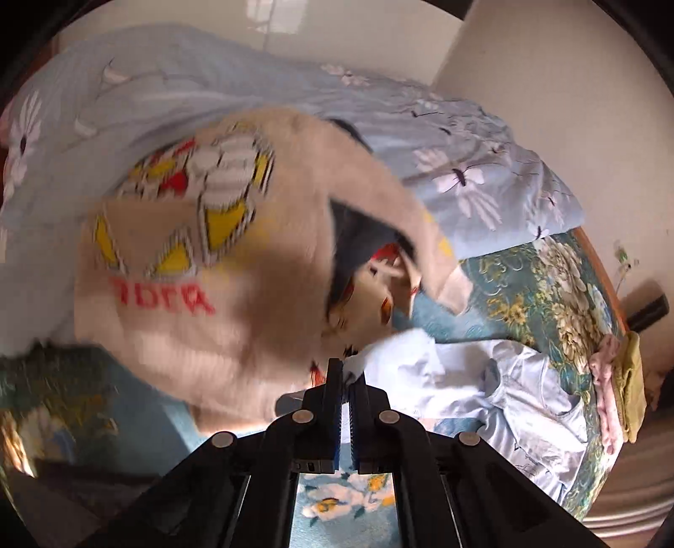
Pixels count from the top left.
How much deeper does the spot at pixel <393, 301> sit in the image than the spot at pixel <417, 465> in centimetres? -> 27.2 cm
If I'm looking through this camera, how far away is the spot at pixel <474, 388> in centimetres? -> 31.6 cm
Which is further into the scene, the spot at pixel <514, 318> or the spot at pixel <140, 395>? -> the spot at pixel <514, 318>
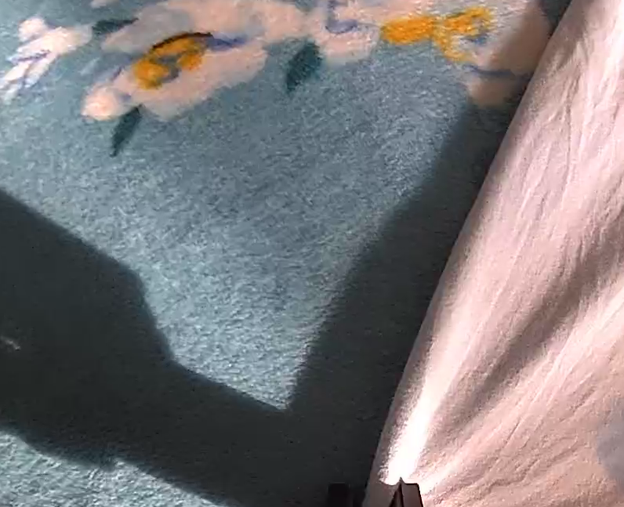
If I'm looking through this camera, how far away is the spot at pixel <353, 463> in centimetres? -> 12.5 cm
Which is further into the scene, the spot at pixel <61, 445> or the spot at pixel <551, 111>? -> the spot at pixel <551, 111>
